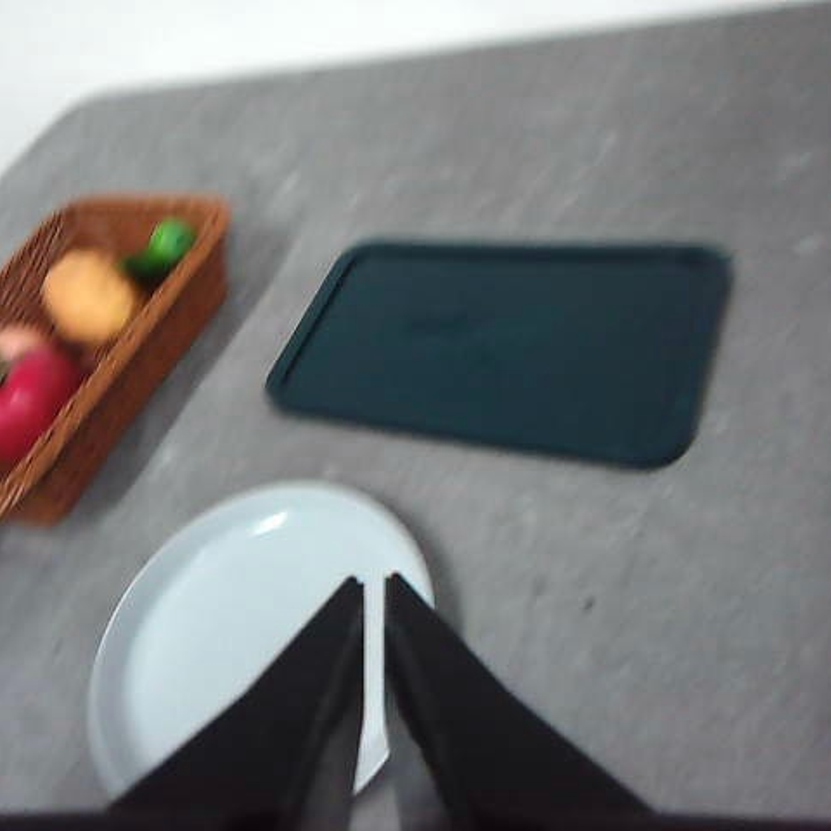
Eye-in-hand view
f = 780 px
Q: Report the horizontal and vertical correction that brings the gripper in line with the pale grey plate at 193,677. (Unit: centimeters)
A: 9.3 centimeters left, 20.4 centimeters down
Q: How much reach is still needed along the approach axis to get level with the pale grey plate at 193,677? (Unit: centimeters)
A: around 22.6 centimeters
